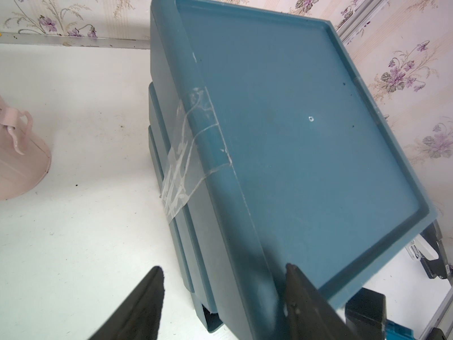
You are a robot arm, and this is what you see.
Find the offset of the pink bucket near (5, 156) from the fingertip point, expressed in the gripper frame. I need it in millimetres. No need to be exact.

left: 221 millimeters, up: 12 millimeters and forward: 112 millimeters

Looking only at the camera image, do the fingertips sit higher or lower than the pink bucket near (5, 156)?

lower

